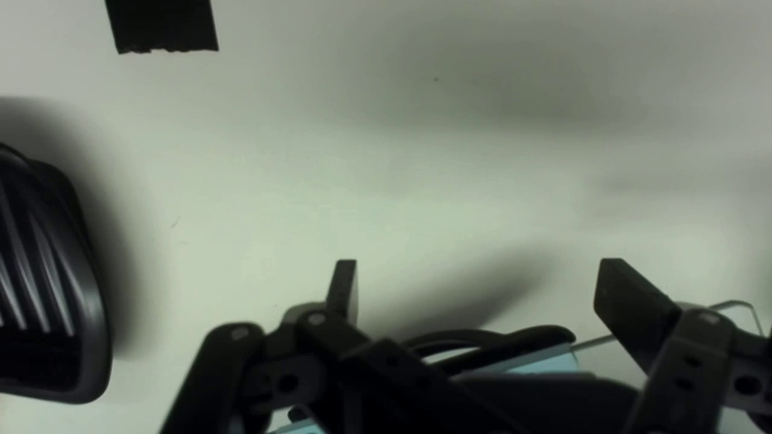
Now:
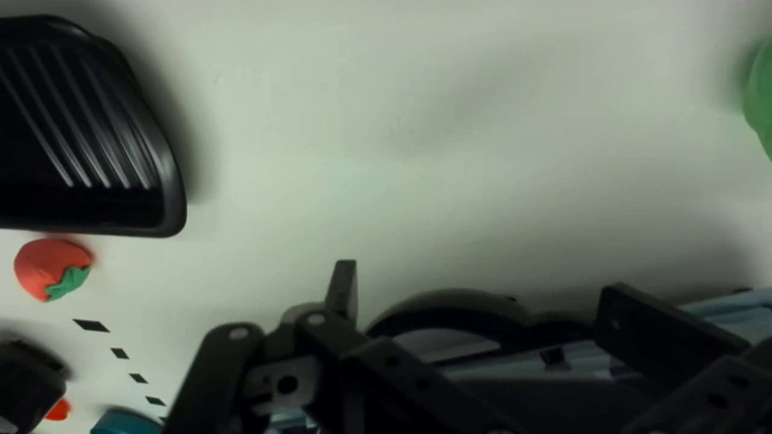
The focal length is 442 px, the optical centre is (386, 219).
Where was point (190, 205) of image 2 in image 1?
[118, 360]
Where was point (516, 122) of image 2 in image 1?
[522, 305]
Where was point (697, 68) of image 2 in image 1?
[733, 269]
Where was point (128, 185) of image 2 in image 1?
[47, 329]
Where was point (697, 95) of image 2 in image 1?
[734, 298]
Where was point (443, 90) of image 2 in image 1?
[438, 262]
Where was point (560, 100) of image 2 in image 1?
[574, 287]
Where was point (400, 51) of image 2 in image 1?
[392, 216]
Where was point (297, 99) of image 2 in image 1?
[267, 254]
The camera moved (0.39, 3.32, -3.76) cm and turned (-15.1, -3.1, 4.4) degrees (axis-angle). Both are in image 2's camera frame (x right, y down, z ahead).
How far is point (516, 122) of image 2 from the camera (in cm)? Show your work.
Same point in image 1: (522, 305)
Lens distortion: small
Corrected for the turn = (522, 305) rotated by (15.1, 3.1, -4.4) degrees = (549, 176)
Disparity in y = 176 - 122 = 54 px
Pixels from centre = 176 - 219 = -43 px
Depth = (focal length × move down - pixels from centre × move ahead) / disparity = (442 × 3.32 - (-43) × (-3.76)) / 54 = (1467.44 - 161.68) / 54 = 1305.76 / 54 = 24.2 cm
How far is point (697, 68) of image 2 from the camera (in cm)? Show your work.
Same point in image 1: (733, 269)
Lens distortion: small
Corrected for the turn = (733, 269) rotated by (15.1, 3.1, -4.4) degrees = (777, 122)
Disparity in x = 777 - 697 = 80 px
Pixels from centre = 777 - 386 = 391 px
Depth = (focal length × move right - pixels from centre × move ahead) / disparity = (442 × 0.39 - 391 × (-3.76)) / 80 = (172.38 - (-1470.16)) / 80 = 1642.54 / 80 = 20.5 cm
